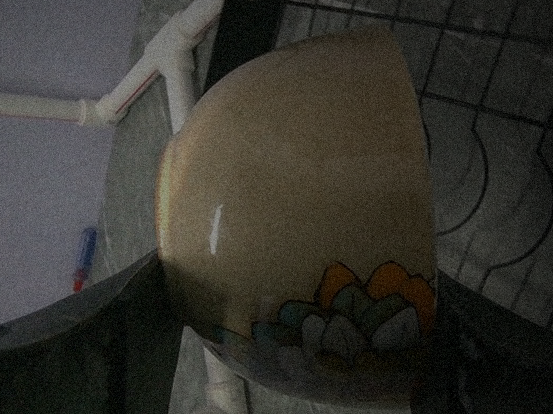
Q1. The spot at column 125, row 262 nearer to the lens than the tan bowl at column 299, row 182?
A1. No.

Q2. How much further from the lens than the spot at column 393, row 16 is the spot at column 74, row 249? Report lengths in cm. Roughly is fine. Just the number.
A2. 43

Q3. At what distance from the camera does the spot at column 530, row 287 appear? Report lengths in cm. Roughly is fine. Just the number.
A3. 23

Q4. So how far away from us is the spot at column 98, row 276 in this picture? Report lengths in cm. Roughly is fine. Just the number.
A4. 68

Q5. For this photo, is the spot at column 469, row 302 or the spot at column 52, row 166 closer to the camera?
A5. spot at column 469, row 302

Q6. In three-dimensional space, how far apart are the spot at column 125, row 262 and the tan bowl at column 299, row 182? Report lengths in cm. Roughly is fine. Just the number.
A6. 56

